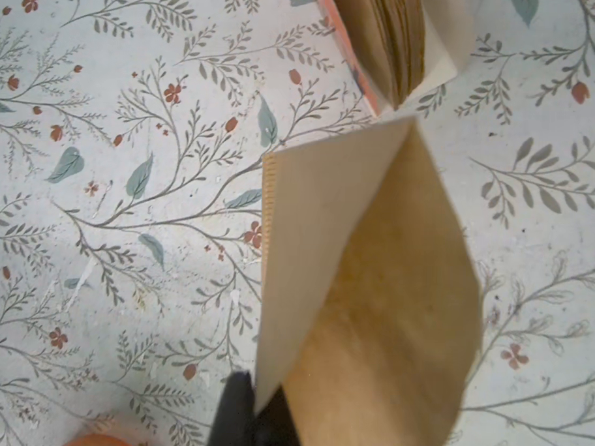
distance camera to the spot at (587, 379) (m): 0.255
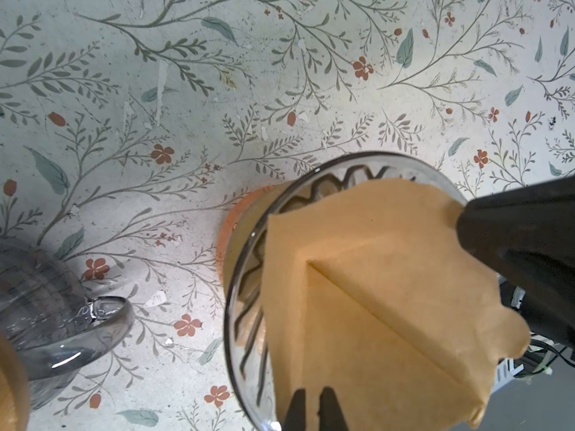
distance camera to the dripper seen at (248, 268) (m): 0.095
